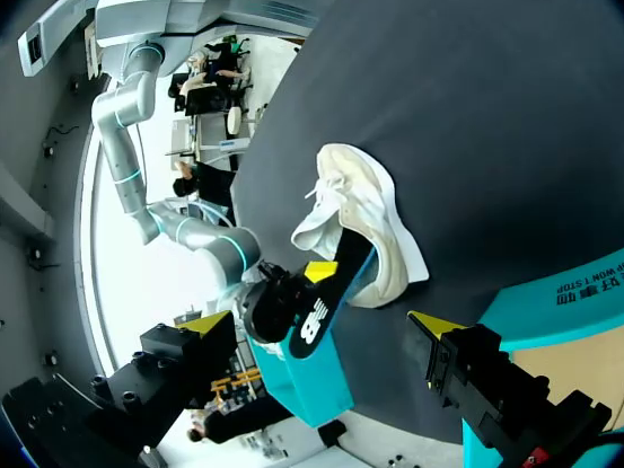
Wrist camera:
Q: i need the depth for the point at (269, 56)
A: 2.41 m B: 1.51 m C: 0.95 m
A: A
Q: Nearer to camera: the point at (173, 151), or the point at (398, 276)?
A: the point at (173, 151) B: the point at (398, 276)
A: B
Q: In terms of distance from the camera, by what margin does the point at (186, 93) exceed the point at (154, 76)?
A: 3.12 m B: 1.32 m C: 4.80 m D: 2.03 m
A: D
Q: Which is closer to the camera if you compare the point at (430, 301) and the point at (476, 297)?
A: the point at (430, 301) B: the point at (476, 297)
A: B
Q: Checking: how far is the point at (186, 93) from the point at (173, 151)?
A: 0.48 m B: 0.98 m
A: B
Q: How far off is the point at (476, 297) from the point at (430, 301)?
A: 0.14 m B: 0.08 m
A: B
